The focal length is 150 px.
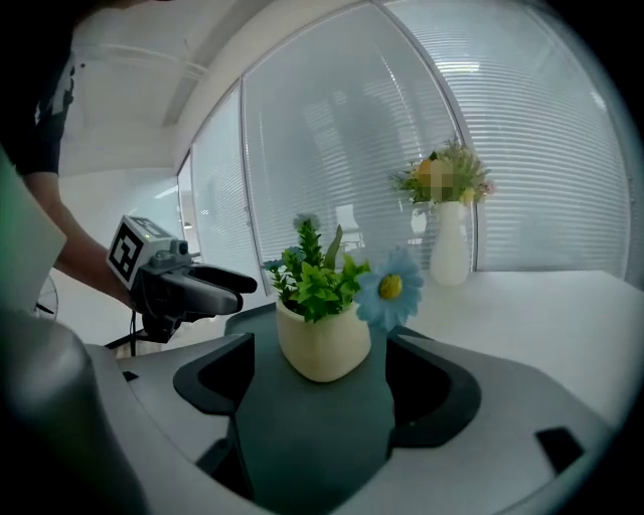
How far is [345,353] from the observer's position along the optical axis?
0.14 metres

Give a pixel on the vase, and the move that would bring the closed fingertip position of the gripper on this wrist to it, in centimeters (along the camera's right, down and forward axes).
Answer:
(450, 236), offset (31.0, -10.7, 18.8)

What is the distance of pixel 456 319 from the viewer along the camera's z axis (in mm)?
191

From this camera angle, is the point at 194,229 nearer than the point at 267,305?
No

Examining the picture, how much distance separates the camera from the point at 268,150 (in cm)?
71.8

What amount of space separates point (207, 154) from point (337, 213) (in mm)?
1437

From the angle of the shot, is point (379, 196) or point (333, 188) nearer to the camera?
point (379, 196)

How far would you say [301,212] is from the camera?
710mm

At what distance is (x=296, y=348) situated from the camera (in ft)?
0.47

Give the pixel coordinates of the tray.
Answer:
(313,423)

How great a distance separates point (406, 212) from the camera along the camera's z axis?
1.615ft

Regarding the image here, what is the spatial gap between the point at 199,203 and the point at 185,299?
68.08 inches

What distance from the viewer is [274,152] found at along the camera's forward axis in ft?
2.31

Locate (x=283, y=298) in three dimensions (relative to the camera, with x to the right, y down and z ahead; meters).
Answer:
(-0.046, 0.046, 0.177)

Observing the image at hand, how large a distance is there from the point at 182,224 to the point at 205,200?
1193 millimetres

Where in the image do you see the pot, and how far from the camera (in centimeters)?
[322,343], 13.2 centimeters

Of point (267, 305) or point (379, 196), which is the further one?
point (379, 196)

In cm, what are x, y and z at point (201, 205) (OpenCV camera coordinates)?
(-120.5, -54.5, 125.6)

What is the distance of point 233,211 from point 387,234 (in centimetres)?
100.7

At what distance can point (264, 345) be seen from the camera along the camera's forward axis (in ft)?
0.69
